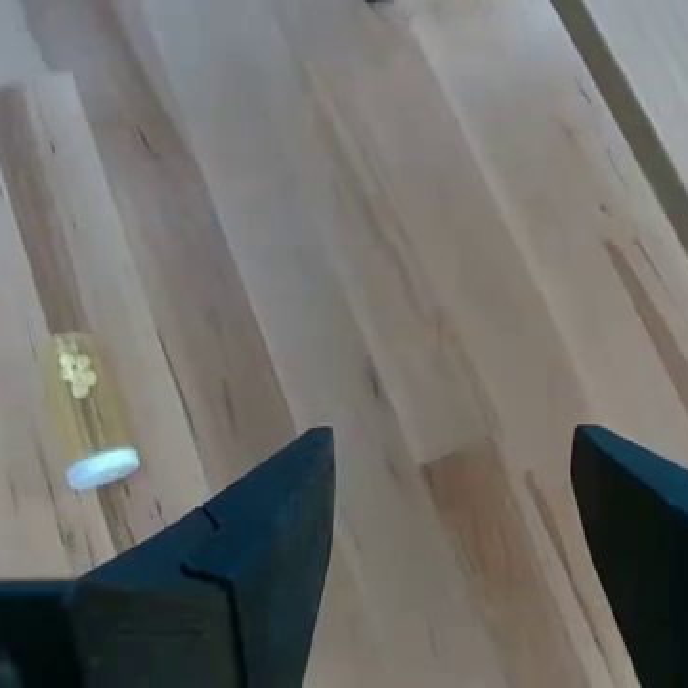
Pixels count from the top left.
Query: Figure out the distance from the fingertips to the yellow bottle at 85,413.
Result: Roughly 222 millimetres.
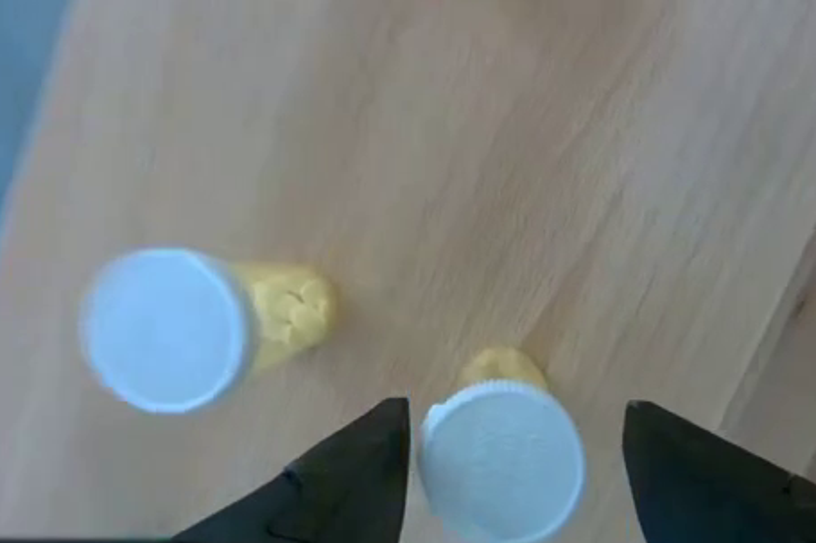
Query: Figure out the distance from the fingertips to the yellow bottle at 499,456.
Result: Roughly 20 millimetres.
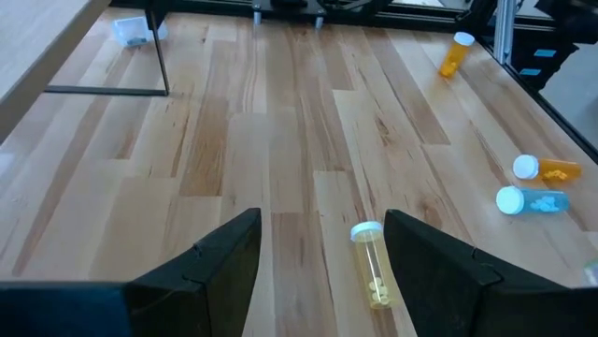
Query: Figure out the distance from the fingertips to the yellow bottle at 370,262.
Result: Roughly 158 millimetres.
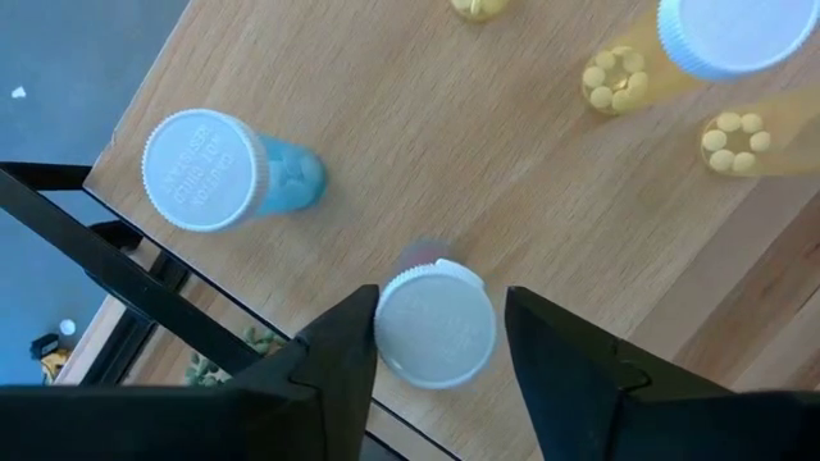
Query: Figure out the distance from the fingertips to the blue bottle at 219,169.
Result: Roughly 64 millimetres.
